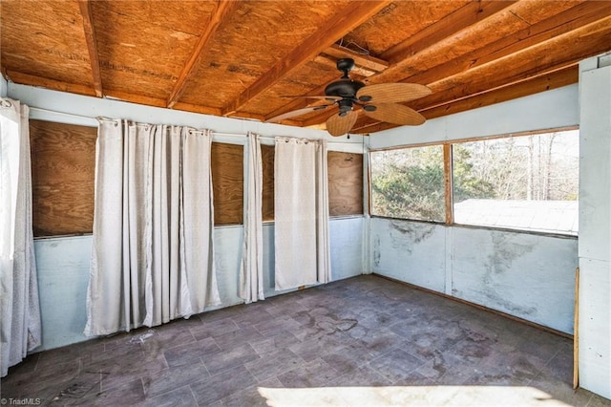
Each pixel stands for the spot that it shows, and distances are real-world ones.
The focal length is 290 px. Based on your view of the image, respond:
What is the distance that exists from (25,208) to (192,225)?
142 cm

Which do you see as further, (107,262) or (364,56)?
(107,262)

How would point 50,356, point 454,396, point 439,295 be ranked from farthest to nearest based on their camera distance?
point 439,295 → point 50,356 → point 454,396

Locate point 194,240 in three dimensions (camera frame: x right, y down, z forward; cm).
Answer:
(-131, 43, 336)

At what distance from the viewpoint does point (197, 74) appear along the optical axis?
2.58m

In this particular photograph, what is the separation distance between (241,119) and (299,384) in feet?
9.98

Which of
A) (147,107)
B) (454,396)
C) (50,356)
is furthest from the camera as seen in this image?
(147,107)

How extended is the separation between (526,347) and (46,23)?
4499 mm

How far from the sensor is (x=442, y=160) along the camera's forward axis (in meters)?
3.97

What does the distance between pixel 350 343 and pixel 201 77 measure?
114 inches

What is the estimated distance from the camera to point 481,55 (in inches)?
87.3

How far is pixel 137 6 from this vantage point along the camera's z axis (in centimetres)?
162

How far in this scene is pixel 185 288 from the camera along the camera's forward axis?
3.26 meters

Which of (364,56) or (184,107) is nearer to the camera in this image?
(364,56)

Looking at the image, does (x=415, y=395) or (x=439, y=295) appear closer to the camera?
(x=415, y=395)

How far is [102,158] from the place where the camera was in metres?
2.84

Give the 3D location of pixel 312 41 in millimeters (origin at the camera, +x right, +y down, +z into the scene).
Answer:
(49, -1105, 1950)

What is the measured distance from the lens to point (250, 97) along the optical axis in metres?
2.93

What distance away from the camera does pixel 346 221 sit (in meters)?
4.81

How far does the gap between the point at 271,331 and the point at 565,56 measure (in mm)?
3700

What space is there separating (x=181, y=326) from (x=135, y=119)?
230cm

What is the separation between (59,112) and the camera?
8.89ft

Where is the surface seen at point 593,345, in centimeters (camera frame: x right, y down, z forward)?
(212, 104, 211)
